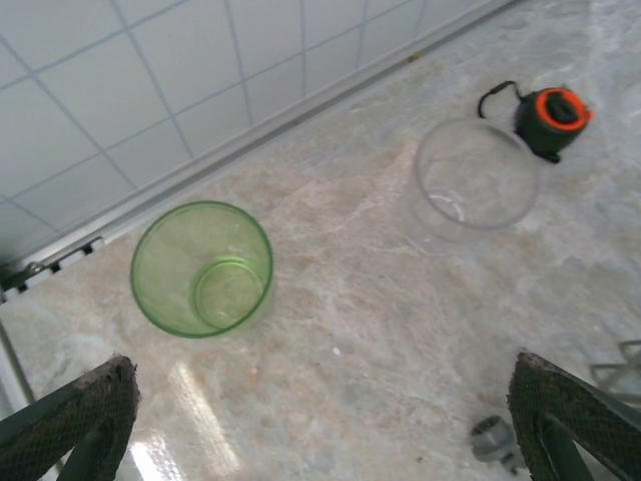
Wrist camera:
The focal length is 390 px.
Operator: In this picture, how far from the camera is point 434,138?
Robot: Point 434,138 sits about 0.272m away.
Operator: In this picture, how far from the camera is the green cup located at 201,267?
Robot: The green cup located at 201,267 sits about 0.321m away.
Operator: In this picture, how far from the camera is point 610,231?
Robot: Point 610,231 sits about 0.345m away.
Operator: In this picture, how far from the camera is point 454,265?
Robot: Point 454,265 sits about 0.331m away.
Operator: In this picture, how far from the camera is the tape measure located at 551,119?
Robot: The tape measure located at 551,119 sits about 0.340m away.
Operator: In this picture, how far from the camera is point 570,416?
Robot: Point 570,416 sits about 0.073m away.
